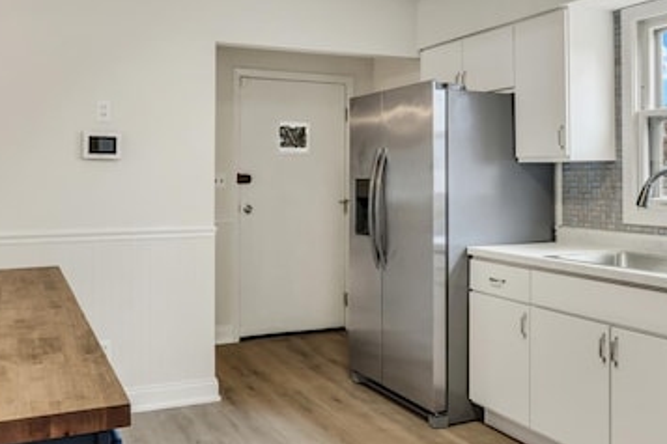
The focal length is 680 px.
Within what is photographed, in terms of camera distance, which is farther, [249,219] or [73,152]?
[249,219]

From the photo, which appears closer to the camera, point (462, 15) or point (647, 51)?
point (647, 51)

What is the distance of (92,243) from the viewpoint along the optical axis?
3.52 m

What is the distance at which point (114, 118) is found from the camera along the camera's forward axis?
354 centimetres

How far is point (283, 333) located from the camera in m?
5.12

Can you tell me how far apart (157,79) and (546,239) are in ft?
7.37

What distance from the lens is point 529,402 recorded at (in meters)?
3.01

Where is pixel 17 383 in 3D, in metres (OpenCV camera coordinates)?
(-0.56, 0.28, 1.22)

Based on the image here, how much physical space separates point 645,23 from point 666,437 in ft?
6.14

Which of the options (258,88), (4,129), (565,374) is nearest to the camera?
(565,374)

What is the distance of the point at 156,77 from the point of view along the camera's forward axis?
3.62m

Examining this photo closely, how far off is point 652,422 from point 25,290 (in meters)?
2.16

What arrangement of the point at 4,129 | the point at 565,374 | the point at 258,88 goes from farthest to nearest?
the point at 258,88
the point at 4,129
the point at 565,374

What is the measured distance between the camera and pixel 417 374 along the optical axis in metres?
3.45

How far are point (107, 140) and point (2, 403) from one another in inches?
101

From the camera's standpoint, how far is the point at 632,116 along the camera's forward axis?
3.21m

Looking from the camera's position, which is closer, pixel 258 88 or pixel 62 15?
pixel 62 15

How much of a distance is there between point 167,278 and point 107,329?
15.4 inches

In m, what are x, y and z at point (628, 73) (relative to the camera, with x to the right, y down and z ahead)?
(1.41, -0.71, 3.21)

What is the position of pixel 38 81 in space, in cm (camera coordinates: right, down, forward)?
(-148, -71, 337)

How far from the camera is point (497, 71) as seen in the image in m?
3.59

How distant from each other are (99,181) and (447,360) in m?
1.98

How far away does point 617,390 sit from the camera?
101 inches
